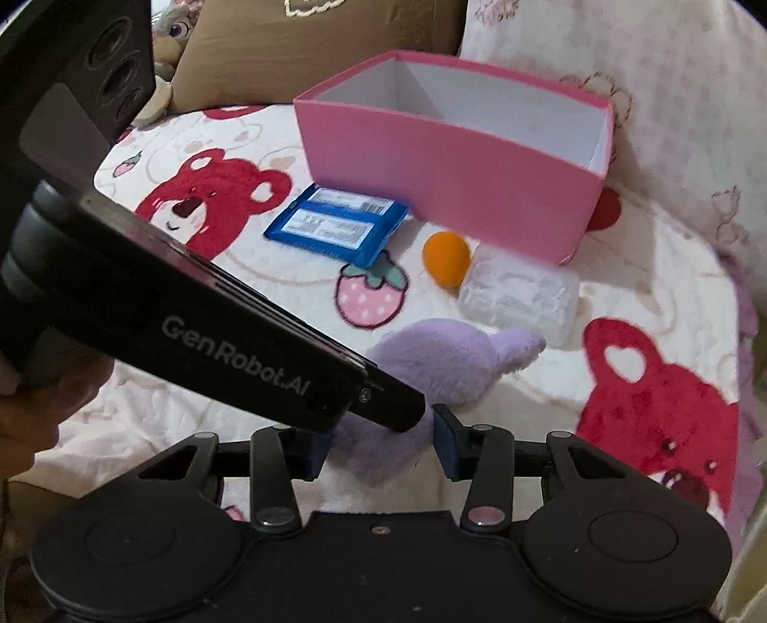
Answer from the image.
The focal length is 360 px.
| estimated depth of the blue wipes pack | 32 cm |
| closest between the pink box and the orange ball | The pink box |
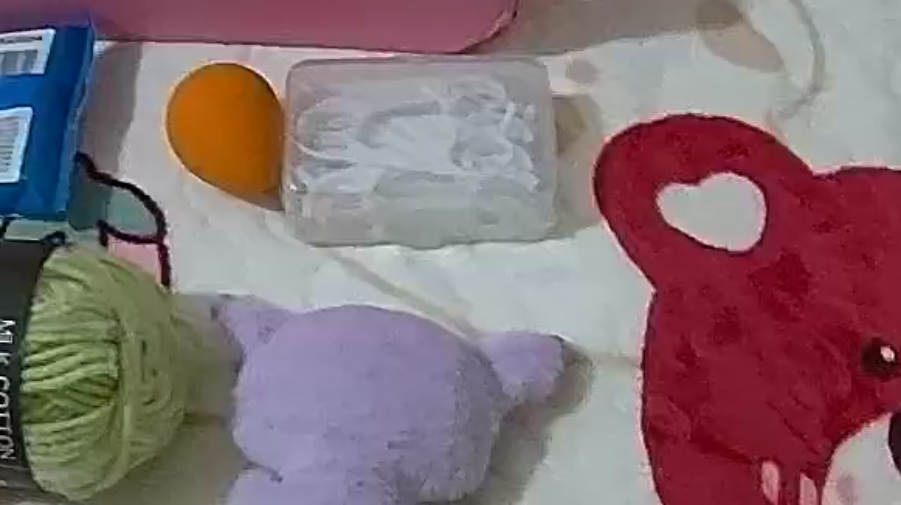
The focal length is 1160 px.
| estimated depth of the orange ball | 39 cm |
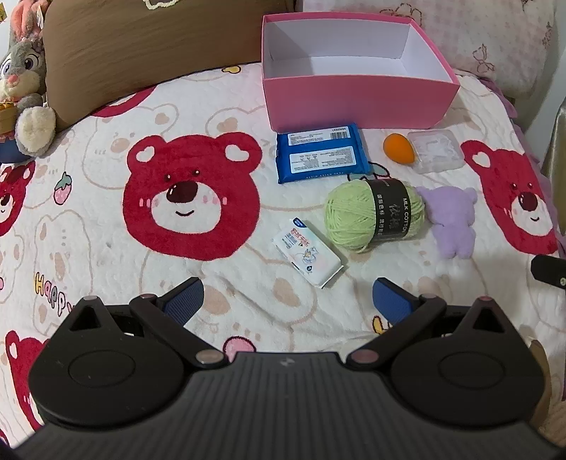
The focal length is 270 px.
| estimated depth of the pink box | 45 cm |
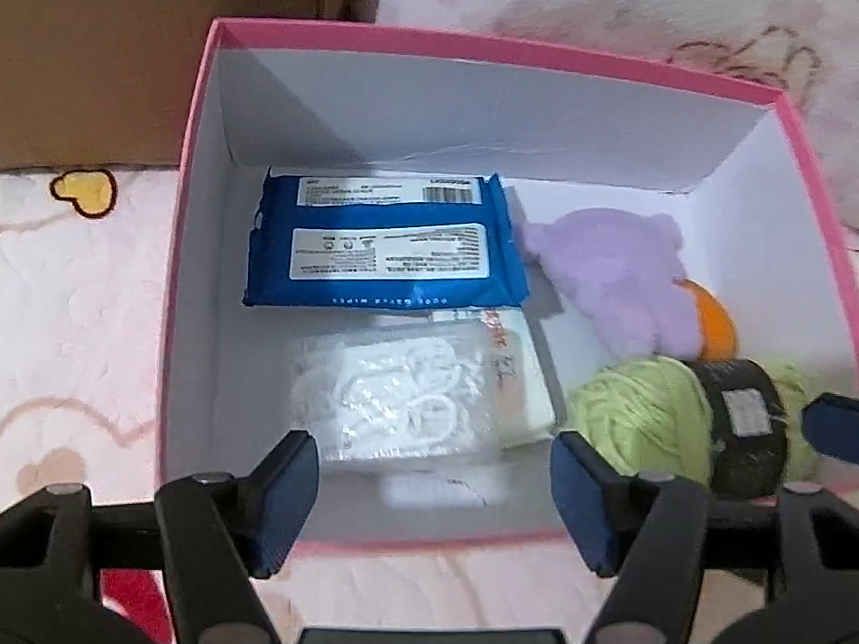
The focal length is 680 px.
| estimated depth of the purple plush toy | 33 cm |
